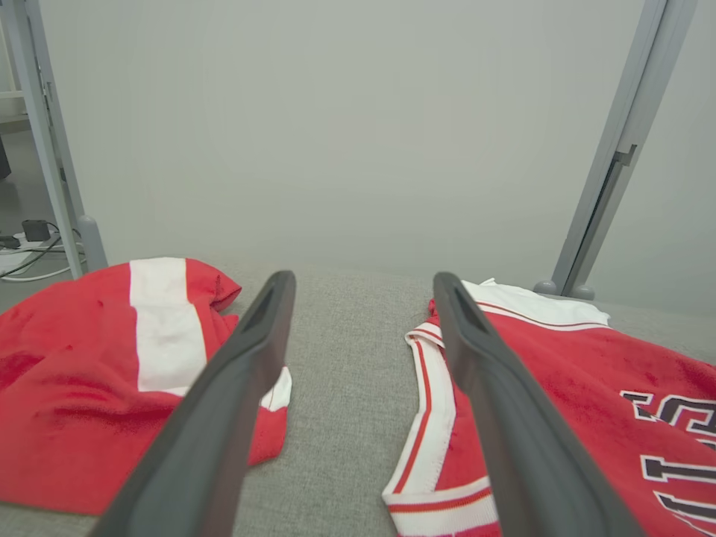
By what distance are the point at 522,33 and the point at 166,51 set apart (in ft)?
1.888

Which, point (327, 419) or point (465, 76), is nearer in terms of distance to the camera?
point (327, 419)

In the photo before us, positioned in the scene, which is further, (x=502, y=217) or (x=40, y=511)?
(x=502, y=217)

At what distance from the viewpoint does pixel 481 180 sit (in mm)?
615

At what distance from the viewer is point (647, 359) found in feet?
0.851

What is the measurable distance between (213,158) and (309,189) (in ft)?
0.624

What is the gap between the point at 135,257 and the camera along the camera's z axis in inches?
32.91

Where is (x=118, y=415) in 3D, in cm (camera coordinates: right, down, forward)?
(-12.2, 7.5, 19.0)

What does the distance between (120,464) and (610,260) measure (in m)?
0.742

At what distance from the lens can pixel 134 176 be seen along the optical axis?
0.740m

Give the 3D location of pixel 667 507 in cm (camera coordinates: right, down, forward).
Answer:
(16.3, 12.6, 18.0)

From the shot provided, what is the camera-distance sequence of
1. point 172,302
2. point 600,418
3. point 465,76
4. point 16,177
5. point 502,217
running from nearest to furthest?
1. point 600,418
2. point 172,302
3. point 465,76
4. point 502,217
5. point 16,177

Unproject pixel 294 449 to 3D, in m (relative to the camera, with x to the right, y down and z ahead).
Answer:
(-0.037, 0.105, 0.214)

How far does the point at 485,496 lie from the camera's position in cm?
18.1

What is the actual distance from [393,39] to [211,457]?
619 mm

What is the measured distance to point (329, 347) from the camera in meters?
0.291

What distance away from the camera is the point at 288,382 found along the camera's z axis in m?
0.248

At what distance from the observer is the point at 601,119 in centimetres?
53.9

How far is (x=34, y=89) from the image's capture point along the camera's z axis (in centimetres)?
71.9

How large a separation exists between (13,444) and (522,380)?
0.233 metres

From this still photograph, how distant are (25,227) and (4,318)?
3.687ft

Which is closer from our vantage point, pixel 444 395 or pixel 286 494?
pixel 286 494

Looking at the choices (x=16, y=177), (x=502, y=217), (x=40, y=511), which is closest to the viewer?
(x=40, y=511)
